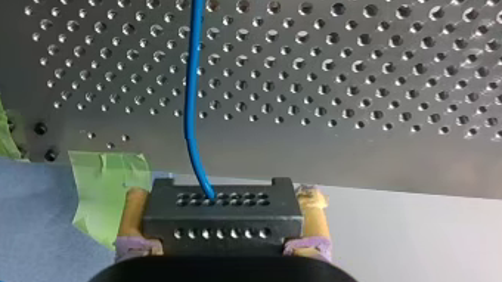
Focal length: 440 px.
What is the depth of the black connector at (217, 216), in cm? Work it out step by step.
Physical size ≈ 3.9 cm
Edge pixels: (143, 216), (301, 216)
Size in pixels = 301 − 143 = 158 px
Distance from the camera = focal length × physical size / size in pixels = 440 × 3.9 / 158 = 10.9 cm
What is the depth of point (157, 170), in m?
0.40
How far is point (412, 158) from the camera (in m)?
0.35
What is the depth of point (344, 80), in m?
0.31
